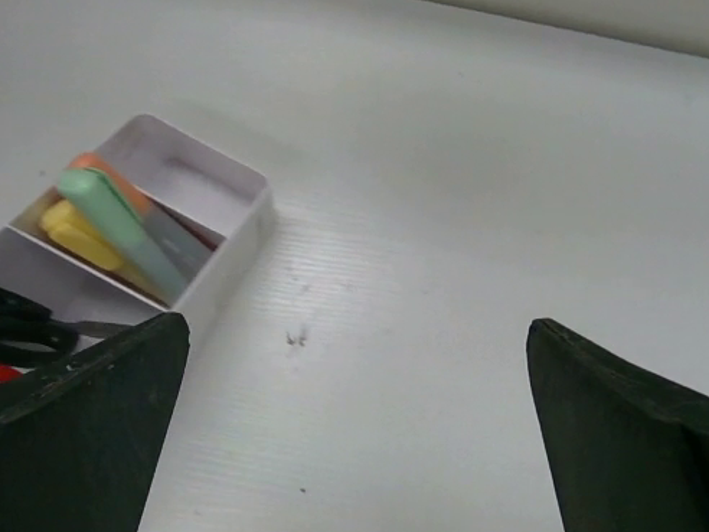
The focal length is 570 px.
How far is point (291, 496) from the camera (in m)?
0.37
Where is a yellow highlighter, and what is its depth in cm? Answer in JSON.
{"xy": [61, 221], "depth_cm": 29.2}
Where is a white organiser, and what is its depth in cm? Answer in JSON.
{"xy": [218, 196], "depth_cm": 40.1}
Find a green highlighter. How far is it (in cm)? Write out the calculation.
Pixel: (87, 189)
Opposite edges: (111, 243), (137, 218)
Size in the image = sqrt((137 - 111)^2 + (243 - 218)^2) = 36 px
Actual size ≈ 1.8 cm
Distance = focal length * actual size / size in the image = 570 * 1.8 / 36 = 28.5 cm
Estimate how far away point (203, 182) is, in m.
0.40
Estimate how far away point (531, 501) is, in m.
0.38
